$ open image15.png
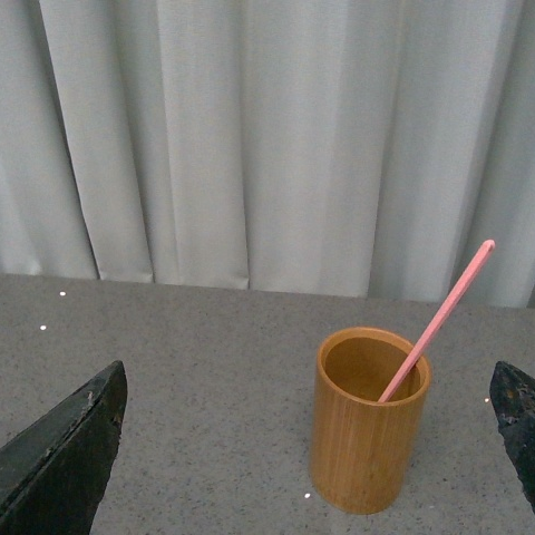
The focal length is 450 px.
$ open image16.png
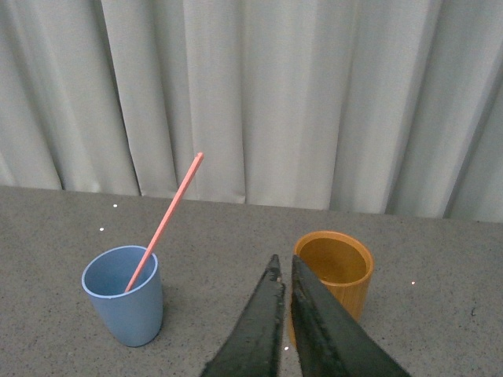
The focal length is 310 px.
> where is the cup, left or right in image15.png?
right
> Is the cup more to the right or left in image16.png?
left
